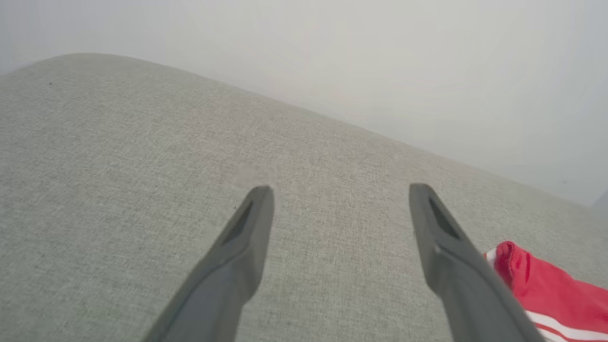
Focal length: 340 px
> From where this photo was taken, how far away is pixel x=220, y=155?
30.7 centimeters
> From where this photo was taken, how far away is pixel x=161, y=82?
40.2 centimeters
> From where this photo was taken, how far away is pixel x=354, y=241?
26.3 centimeters
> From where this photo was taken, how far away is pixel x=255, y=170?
30.1 centimeters
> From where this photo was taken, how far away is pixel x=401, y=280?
24.3 centimeters
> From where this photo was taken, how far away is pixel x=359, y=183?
32.0 centimeters
